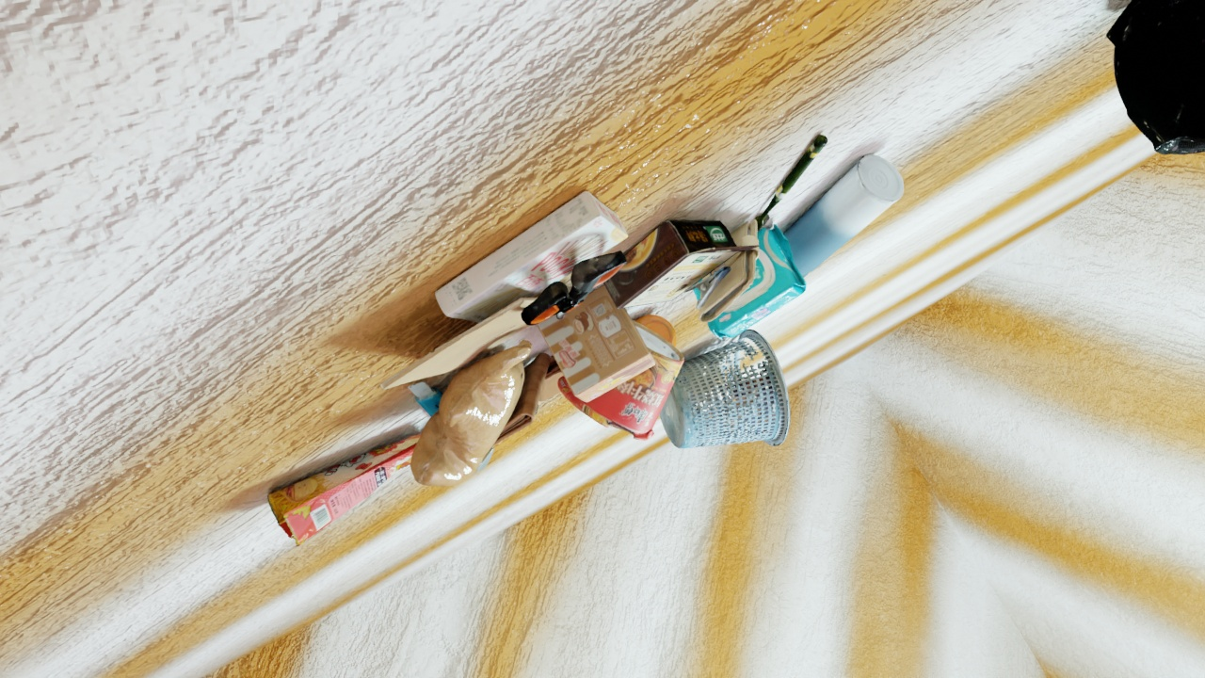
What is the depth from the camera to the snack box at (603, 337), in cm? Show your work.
Edge pixels: (576, 305), (620, 385)
Real span across the view ≈ 10.2 cm
Span in the image = √((620 − 576)² + (385 − 305)²) = 91 px
Focal length ≈ 860 px
Distance = focal length × real span ÷ span in the image = 860 × 10.2 ÷ 91 = 96.4 cm
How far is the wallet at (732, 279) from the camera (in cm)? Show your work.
Edge pixels: (755, 218), (706, 322)
Real span across the view ≈ 12.8 cm
Span in the image = √((755 − 706)² + (322 − 218)²) = 115 px
Distance = focal length × real span ÷ span in the image = 860 × 12.8 ÷ 115 = 95.7 cm
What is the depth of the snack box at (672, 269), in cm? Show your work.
Edge pixels: (612, 298), (725, 225)
Real span across the view ≈ 14.1 cm
Span in the image = √((725 − 612)² + (298 − 225)²) = 135 px
Distance = focal length × real span ÷ span in the image = 860 × 14.1 ÷ 135 = 89.8 cm
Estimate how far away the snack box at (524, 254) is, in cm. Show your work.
Edge pixels: (452, 318), (613, 211)
Real span across the view ≈ 16.5 cm
Span in the image = √((613 − 452)² + (318 − 211)²) = 193 px
Distance = focal length × real span ÷ span in the image = 860 × 16.5 ÷ 193 = 73.5 cm
